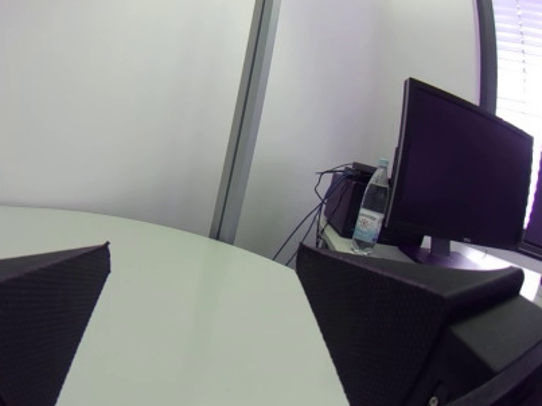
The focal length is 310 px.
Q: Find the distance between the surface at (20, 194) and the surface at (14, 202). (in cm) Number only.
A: 2.9
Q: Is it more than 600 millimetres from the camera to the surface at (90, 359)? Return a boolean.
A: false
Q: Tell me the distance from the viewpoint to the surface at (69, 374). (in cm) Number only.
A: 22.8
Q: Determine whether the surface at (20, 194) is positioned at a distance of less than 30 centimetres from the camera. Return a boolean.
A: false
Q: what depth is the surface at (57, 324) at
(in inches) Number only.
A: 2.3
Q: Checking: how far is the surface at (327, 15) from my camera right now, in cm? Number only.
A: 121.9
